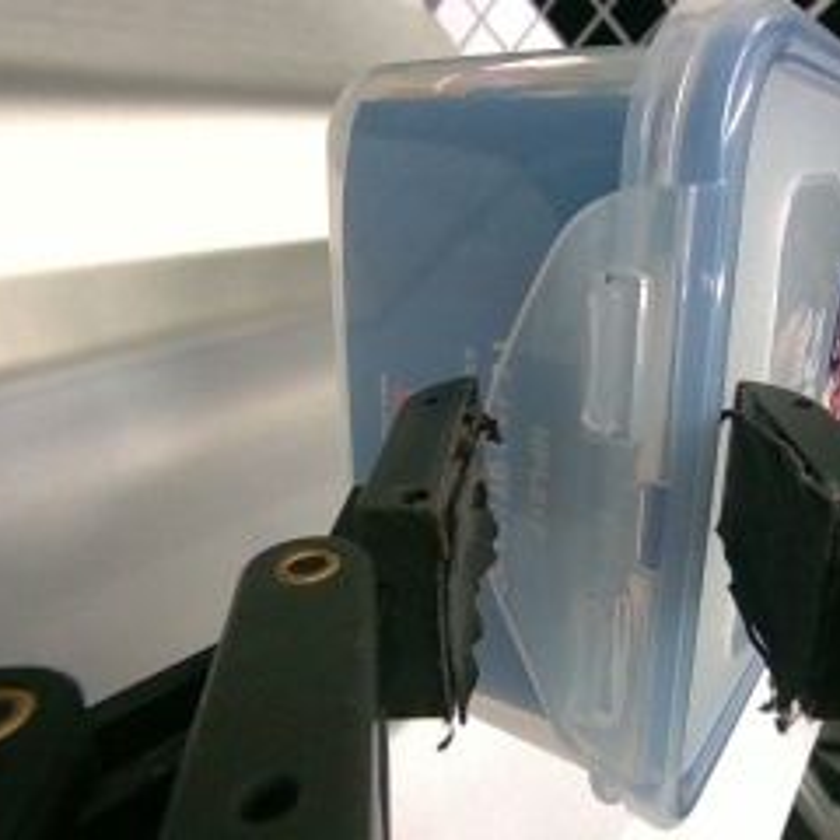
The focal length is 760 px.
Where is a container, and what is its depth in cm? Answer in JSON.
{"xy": [621, 204], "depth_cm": 9.9}
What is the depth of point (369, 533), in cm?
7.8
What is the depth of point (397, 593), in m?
0.079
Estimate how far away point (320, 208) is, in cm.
27.2
